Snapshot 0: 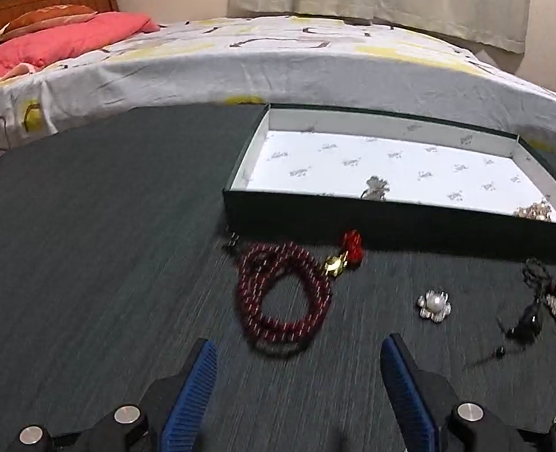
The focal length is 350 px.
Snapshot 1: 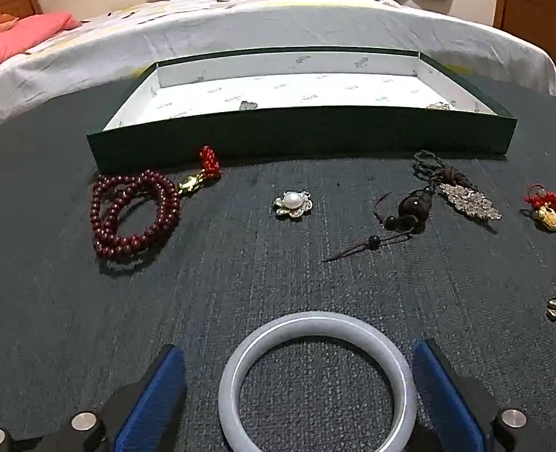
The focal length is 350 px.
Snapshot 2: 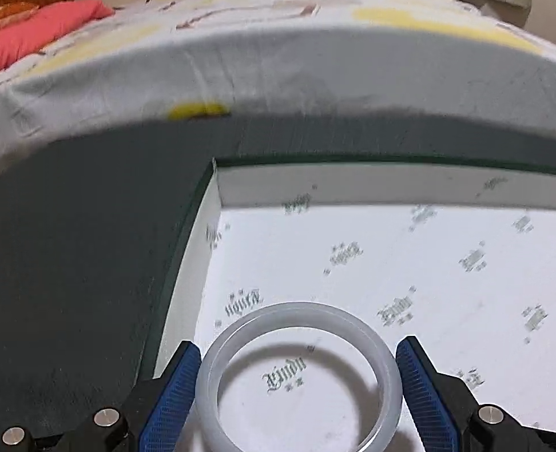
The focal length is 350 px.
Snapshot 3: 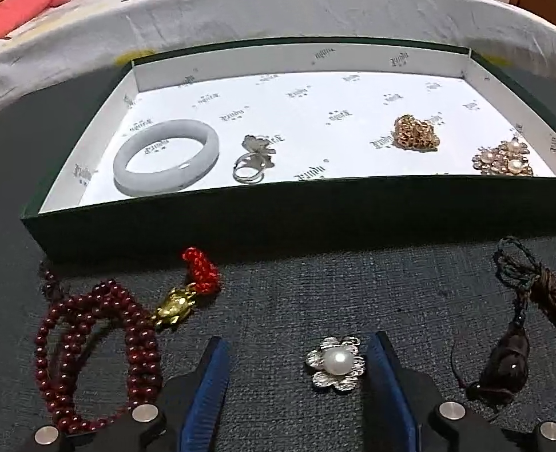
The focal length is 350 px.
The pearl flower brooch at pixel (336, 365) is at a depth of 0.113 metres.
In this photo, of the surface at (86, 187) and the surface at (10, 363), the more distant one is the surface at (86, 187).
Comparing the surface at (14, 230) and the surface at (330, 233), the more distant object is the surface at (14, 230).
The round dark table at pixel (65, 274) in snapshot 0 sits 0.219 metres from the camera.
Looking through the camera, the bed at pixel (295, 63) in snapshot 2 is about 0.361 metres away.
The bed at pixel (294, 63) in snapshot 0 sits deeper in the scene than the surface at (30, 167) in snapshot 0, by 0.189 metres.
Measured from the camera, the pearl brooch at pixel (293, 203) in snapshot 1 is 0.189 metres away.
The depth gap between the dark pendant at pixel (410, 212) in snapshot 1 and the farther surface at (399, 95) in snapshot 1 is 0.163 metres.
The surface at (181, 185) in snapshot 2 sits 0.260 metres from the camera.
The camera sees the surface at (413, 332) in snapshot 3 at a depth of 0.125 metres.
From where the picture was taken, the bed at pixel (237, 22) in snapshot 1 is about 0.538 metres away.
